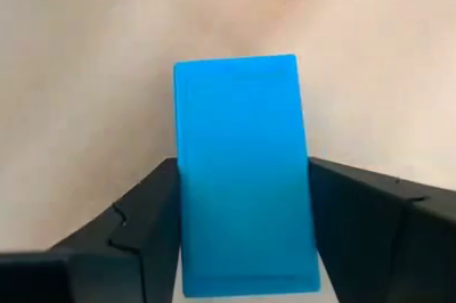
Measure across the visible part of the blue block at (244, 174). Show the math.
True size ~ 6.3 cm
Opposite edges: (237, 59), (252, 295)
Apparent size = sqrt((252 - 237)**2 + (295 - 59)**2) = 236 px
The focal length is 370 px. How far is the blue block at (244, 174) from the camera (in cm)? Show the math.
Depth = focal length * true size / apparent size = 370 * 6.3 / 236 = 9.9 cm
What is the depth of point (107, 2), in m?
0.120
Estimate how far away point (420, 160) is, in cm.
12.7
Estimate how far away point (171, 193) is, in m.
0.082
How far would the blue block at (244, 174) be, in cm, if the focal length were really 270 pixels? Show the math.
Depth = focal length * true size / apparent size = 270 * 6.3 / 236 = 7.2 cm
